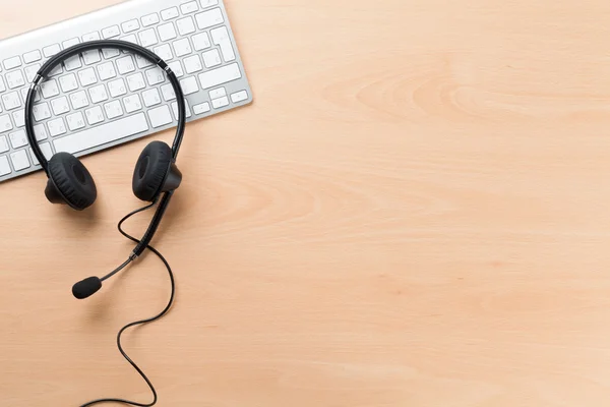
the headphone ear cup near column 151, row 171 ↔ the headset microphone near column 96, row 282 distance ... 4.9 inches.
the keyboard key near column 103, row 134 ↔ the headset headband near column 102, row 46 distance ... 3.3 inches.
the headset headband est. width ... 5.6 inches.
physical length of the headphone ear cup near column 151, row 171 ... 2.2 inches.
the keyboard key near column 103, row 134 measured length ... 3.6 inches.
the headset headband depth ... 33.4 inches.
